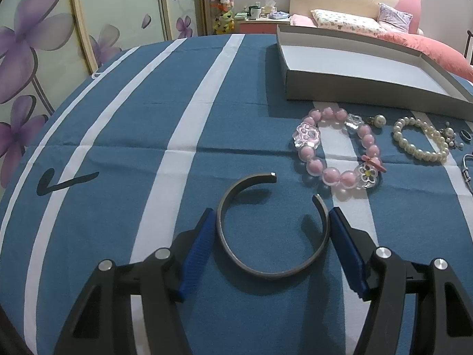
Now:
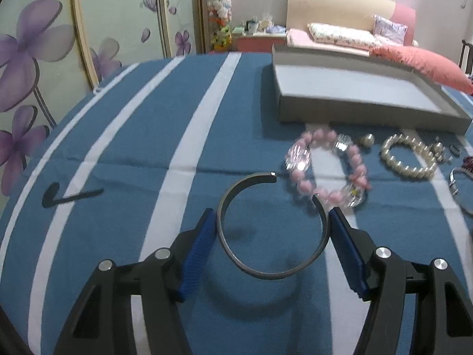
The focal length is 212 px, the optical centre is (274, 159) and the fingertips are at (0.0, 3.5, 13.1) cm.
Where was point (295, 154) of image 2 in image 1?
[304, 132]
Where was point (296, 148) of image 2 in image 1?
[305, 126]
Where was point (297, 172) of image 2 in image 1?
[306, 150]
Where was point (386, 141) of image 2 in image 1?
[397, 122]
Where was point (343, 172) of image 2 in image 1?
[355, 152]
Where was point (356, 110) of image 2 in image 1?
[366, 88]
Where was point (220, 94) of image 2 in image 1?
[223, 73]
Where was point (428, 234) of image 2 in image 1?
[443, 219]
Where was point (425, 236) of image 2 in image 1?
[440, 221]
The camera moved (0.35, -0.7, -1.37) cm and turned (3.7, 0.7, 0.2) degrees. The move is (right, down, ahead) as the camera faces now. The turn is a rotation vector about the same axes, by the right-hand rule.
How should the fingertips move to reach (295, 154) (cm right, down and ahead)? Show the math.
Same point in image 1: (304, 132)
Lens distortion: small
Without the rotation = (304, 132) rotated by (-3.7, -0.7, -0.2) degrees = (301, 146)
Parallax in y = 146 - 154 = -8 px, too small to triangulate
Depth ≈ 18.3 cm
Right of the camera = (x - centre x) · depth / focal length = (295 - 274) · 18.3 / 212 = 1.8 cm
Down from the camera = (y - centre y) · depth / focal length = (154 - 159) · 18.3 / 212 = -0.4 cm
Offset = (right, down, depth) - fingertips = (1.8, -0.4, 18.3) - (0.0, 3.5, 13.1) = (1.8, -3.9, 5.2) cm
Would the fingertips close on that exact spot? no
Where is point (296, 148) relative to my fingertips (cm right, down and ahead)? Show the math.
Same point in image 1: (305, 126)
Lens distortion: small
Without the rotation = (305, 126) rotated by (-3.7, -0.7, -0.2) degrees = (302, 140)
Parallax in y = 140 - 148 = -8 px, too small to triangulate
Depth ≈ 18.8 cm
Right of the camera = (x - centre x) · depth / focal length = (296 - 274) · 18.8 / 212 = 2.0 cm
Down from the camera = (y - centre y) · depth / focal length = (148 - 159) · 18.8 / 212 = -1.0 cm
Offset = (right, down, depth) - fingertips = (2.0, -1.0, 18.8) - (0.0, 3.5, 13.1) = (2.0, -4.5, 5.7) cm
Would the fingertips close on that exact spot? no
